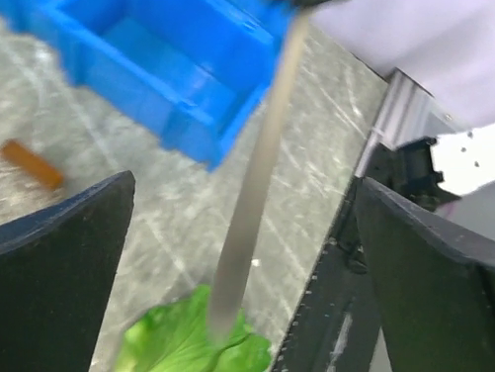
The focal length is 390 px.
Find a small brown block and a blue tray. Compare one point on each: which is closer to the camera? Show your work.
Small brown block: pixel (14, 152), depth ≈ 33.8 cm
Blue tray: pixel (172, 27), depth ≈ 52.5 cm
Comparison: 33.8 < 52.5
Closer: small brown block
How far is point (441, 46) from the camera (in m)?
0.678
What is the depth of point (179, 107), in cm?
39.5
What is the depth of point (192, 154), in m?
0.481
